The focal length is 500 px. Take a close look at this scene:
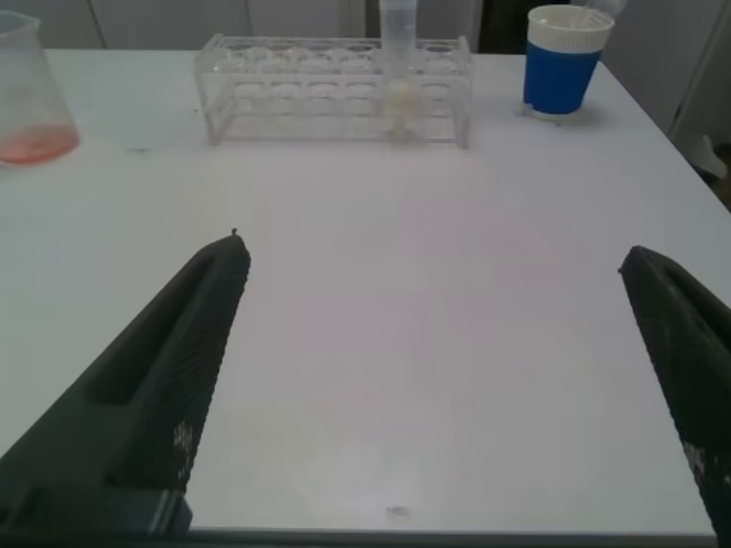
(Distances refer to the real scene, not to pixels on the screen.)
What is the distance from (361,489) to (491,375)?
3.63 inches

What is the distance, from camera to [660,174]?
410 mm

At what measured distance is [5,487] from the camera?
0.214 feet

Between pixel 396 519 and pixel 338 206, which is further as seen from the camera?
pixel 338 206

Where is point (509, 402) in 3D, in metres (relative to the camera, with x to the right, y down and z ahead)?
(0.075, 0.067, 0.252)

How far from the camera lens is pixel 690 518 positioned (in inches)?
8.07

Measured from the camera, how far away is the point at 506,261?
33.4 centimetres

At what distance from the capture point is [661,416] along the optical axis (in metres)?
0.24

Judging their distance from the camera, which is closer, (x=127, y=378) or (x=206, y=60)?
(x=127, y=378)

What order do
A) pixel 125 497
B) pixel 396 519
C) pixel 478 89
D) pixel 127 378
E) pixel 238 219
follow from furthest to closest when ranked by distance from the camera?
pixel 478 89
pixel 238 219
pixel 396 519
pixel 127 378
pixel 125 497

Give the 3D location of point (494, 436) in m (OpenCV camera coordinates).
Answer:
(0.064, 0.080, 0.238)

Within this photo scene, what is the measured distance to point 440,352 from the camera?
27.7cm

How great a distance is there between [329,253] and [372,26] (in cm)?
90.0

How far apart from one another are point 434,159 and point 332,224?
0.414ft

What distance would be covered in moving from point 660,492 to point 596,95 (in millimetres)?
450

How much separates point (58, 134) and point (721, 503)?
52.2 cm

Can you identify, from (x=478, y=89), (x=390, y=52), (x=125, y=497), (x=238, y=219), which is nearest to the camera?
(x=125, y=497)

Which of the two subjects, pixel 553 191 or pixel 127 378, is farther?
pixel 553 191

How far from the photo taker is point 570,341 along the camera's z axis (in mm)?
279

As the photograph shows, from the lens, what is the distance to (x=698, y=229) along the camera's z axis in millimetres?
354

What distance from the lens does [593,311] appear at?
0.30 metres

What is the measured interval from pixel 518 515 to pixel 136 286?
262 millimetres

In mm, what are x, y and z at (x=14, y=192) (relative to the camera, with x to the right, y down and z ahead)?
(-282, -66, 413)
